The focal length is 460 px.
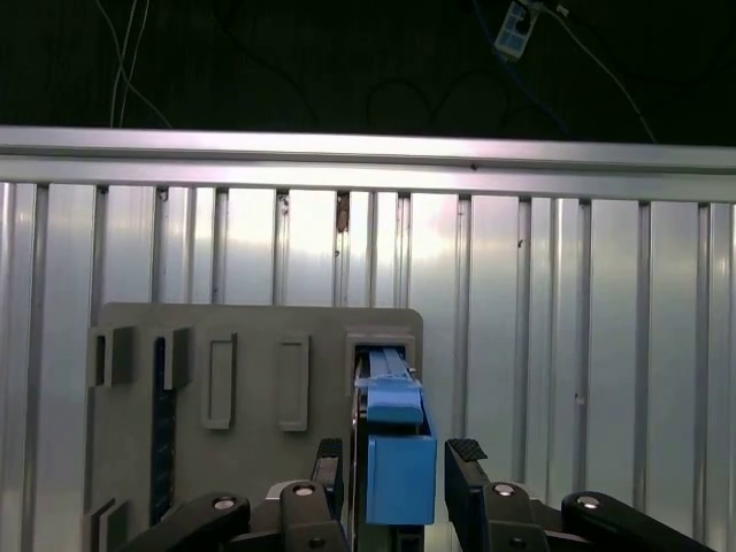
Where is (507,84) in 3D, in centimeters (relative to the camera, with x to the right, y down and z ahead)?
(35.6, -49.9, 113.9)

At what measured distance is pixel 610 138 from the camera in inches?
44.96

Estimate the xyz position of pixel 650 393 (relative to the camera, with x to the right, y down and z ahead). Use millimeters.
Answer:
(187, 73, 297)

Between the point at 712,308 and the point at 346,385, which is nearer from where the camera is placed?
the point at 346,385

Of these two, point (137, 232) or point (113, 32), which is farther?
point (113, 32)

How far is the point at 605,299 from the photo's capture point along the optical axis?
0.979 feet

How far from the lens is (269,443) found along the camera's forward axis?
0.937ft

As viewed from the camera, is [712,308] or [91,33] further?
[91,33]

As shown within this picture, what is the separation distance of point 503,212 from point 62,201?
29.1 cm

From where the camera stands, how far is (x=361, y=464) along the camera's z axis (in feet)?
0.47

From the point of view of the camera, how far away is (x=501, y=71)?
113.9 cm

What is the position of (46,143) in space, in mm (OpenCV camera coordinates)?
(-210, -92, 296)

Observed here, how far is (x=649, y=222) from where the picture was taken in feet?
0.98

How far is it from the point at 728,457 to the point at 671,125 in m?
1.13

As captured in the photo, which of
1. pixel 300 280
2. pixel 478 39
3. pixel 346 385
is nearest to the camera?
pixel 346 385

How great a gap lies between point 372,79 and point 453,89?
0.21 m

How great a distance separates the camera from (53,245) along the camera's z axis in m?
0.30

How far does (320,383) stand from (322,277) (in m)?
0.07

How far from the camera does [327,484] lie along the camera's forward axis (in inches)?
4.62

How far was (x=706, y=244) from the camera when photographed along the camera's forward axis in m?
0.30

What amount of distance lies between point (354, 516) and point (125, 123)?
1261 millimetres

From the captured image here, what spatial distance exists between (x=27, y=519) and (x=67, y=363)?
0.10 meters

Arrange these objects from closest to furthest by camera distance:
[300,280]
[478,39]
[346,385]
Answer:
[346,385], [300,280], [478,39]
